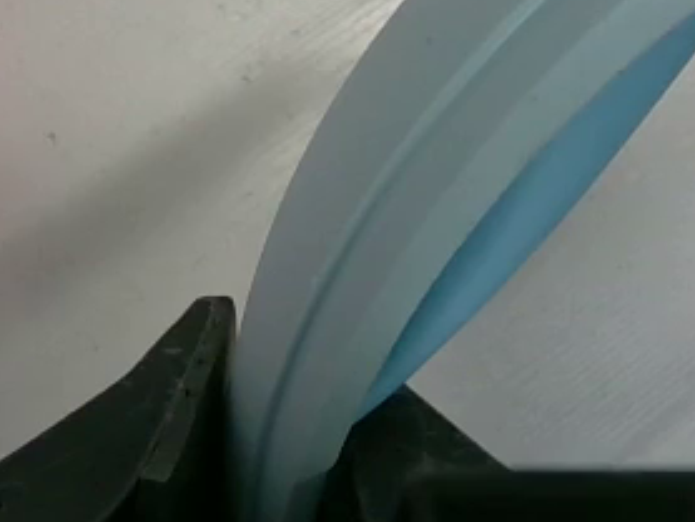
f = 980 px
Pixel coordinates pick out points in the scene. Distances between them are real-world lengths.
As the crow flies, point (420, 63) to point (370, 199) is 0.014 meters.
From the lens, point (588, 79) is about 0.079 meters away.
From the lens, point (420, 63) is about 0.089 meters away.
